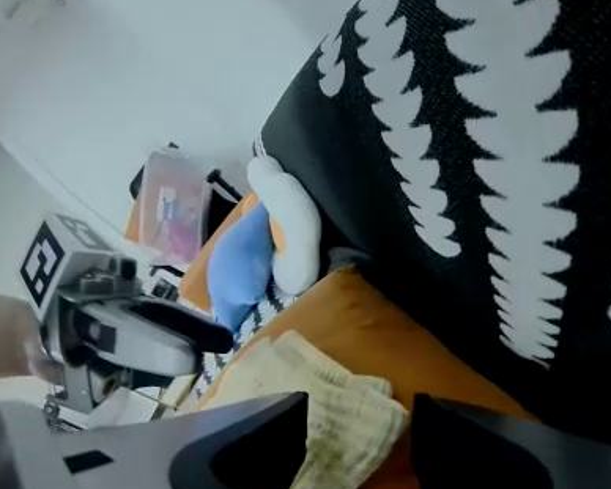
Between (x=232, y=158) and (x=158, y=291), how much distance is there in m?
1.200

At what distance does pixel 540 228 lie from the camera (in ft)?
0.221

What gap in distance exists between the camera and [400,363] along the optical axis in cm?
13.9

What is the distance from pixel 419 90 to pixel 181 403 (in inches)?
96.68

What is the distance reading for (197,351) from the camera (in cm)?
14.8

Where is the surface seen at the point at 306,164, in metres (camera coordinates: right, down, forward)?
(-0.001, -0.116, 0.347)

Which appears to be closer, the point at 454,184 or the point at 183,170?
the point at 454,184

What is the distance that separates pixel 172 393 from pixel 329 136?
2.314 m

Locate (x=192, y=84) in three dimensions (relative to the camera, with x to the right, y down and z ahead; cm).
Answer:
(-56.5, -77.0, 106.1)

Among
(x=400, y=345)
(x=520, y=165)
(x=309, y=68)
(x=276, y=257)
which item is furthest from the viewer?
(x=276, y=257)

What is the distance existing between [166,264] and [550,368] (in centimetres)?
150.1

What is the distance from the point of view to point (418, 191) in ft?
0.459

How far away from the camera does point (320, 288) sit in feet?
1.013

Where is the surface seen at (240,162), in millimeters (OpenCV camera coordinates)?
(-447, -550, 1633)

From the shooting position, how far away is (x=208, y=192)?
1.298 m

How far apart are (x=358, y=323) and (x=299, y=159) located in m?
0.261

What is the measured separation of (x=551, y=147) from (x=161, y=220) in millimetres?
1406

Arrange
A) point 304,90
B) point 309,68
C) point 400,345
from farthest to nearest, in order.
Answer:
1. point 304,90
2. point 309,68
3. point 400,345

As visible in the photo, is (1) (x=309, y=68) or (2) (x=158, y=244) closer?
(1) (x=309, y=68)

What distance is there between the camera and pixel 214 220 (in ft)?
4.616

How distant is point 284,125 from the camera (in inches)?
14.44

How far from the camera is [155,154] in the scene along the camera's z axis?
1.132m

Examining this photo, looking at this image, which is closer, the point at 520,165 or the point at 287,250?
the point at 520,165
